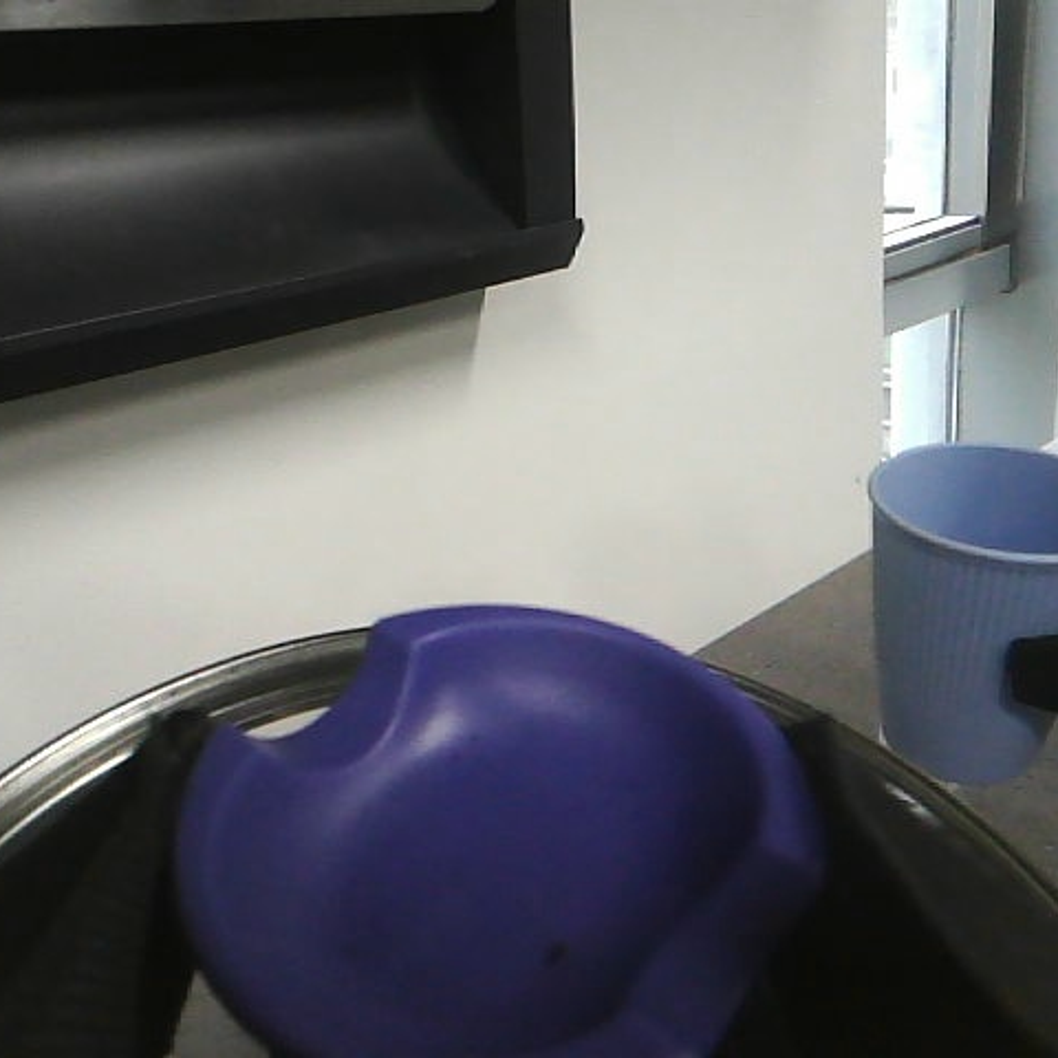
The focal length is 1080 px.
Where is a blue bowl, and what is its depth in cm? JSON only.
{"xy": [538, 843], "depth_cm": 9.6}
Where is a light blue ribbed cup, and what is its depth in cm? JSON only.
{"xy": [1019, 516], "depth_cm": 38.6}
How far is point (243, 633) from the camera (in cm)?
52.7
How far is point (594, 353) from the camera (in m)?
0.644
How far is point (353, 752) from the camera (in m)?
0.098
